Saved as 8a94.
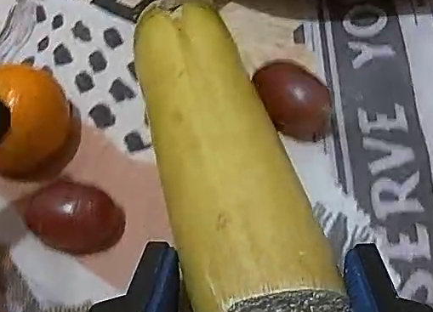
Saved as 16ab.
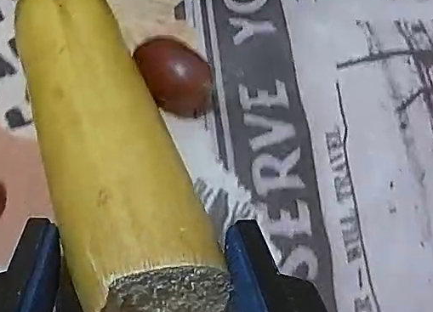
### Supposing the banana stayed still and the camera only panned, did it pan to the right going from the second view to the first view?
no

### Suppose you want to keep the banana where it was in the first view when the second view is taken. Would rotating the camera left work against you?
no

